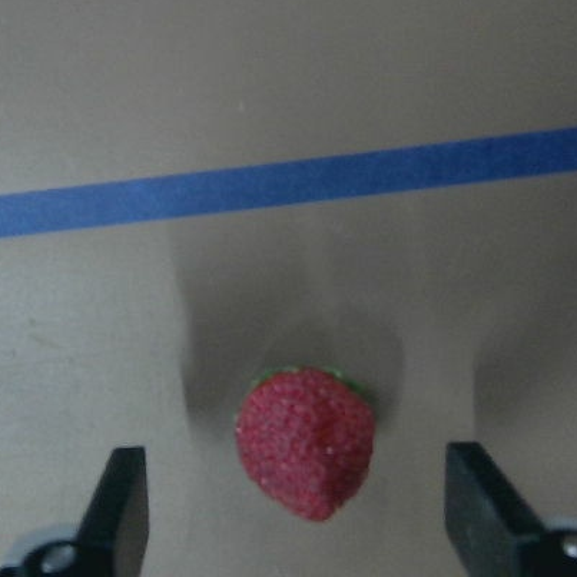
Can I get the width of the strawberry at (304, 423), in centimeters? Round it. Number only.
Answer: 3
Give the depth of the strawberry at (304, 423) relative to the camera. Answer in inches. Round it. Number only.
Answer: 6
